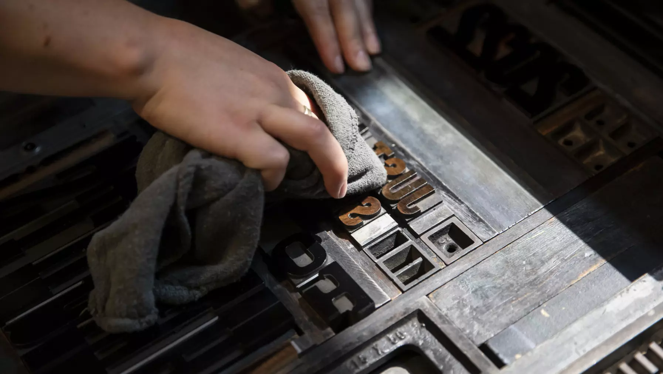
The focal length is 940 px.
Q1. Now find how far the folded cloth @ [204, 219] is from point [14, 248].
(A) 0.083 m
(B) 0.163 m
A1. (B)

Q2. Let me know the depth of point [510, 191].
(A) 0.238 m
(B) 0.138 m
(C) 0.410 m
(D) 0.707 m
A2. (D)

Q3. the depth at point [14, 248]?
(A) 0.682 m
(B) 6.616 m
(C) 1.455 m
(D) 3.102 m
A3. (A)

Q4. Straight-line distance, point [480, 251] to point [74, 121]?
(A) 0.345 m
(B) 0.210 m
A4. (A)

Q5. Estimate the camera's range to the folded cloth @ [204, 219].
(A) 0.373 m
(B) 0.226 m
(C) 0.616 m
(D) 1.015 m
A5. (C)

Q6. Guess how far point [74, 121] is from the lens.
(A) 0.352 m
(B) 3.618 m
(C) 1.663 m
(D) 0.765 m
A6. (D)

